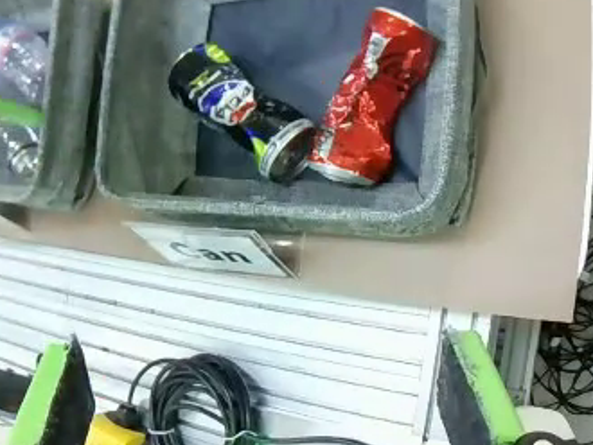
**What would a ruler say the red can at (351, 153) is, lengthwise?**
~5.1 inches

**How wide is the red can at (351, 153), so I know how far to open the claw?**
~1.9 inches

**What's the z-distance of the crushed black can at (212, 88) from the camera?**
~20.3 inches

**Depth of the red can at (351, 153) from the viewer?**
~18.3 inches

